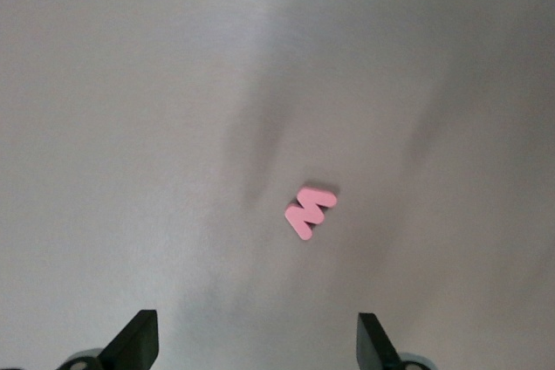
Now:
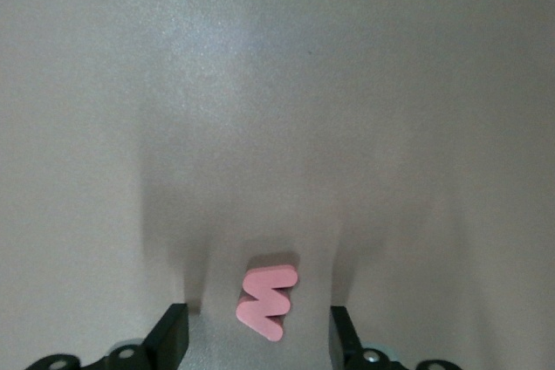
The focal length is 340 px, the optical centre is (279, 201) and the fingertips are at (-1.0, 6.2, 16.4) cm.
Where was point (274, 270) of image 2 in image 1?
[321, 193]
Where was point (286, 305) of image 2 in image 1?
[321, 218]
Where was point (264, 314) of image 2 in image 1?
[304, 219]
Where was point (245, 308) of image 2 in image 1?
[292, 211]
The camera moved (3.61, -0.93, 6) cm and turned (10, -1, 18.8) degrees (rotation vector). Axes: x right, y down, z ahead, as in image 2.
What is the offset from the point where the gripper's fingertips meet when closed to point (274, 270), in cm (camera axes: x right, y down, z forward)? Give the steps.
Match in image 1: (321, 193)
Lens distortion: small
Corrected for the turn = (321, 193) rotated by (-10, 1, -18.8) degrees = (332, 237)
Disparity in x = 332 - 274 = 58 px
Pixels from centre = 332 - 279 = 53 px
Depth = (focal length × move right - pixels from centre × move ahead) / disparity = (340 × 3.61 - 53 × 6) / 58 = (1227.4 - 318) / 58 = 909.4 / 58 = 15.7 cm
Right of the camera = (x - centre x) × depth / focal length = (274 - 279) × 15.7 / 340 = -0.2 cm
Down from the camera = (y - centre y) × depth / focal length = (270 - 201) × 15.7 / 340 = 3.2 cm
Offset = (right, down, depth) - fingertips = (-0.2, 3.2, 15.7) - (-1.0, 6.2, 16.4) = (0.8, -3.0, -0.7) cm
Would the fingertips close on that exact spot? no
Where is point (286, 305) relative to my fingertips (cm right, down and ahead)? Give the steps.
Match in image 1: (321, 218)
Lens distortion: small
Corrected for the turn = (321, 218) rotated by (-10, 1, -18.8) degrees = (341, 262)
Disparity in x = 341 - 286 = 55 px
Pixels from centre = 341 - 279 = 62 px
Depth = (focal length × move right - pixels from centre × move ahead) / disparity = (340 × 3.61 - 62 × 6) / 55 = (1227.4 - 372) / 55 = 855.4 / 55 = 15.6 cm
Right of the camera = (x - centre x) × depth / focal length = (286 - 279) × 15.6 / 340 = 0.3 cm
Down from the camera = (y - centre y) × depth / focal length = (305 - 201) × 15.6 / 340 = 4.8 cm
Offset = (right, down, depth) - fingertips = (0.3, 4.8, 15.6) - (-1.0, 6.2, 16.4) = (1.3, -1.4, -0.8) cm
Would the fingertips close on that exact spot? maybe
